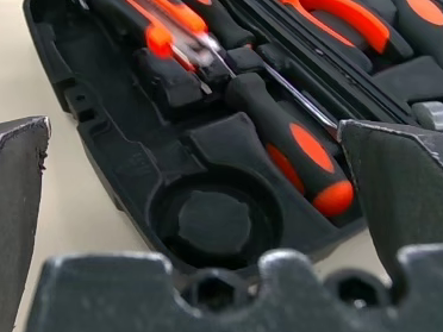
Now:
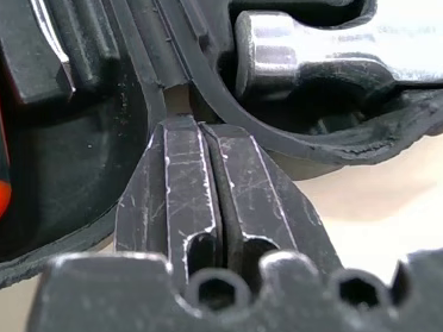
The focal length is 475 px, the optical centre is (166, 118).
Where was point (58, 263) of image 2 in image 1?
on the gripper
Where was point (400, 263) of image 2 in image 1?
on the gripper
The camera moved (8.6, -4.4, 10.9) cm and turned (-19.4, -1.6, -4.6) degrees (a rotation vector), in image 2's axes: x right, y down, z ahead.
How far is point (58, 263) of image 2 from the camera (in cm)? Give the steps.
In image 1: it moves with the camera, so can't triangulate
Depth ~ 5.2 cm
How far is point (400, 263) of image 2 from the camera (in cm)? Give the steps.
In image 1: it moves with the camera, so can't triangulate
Depth ~ 5.1 cm
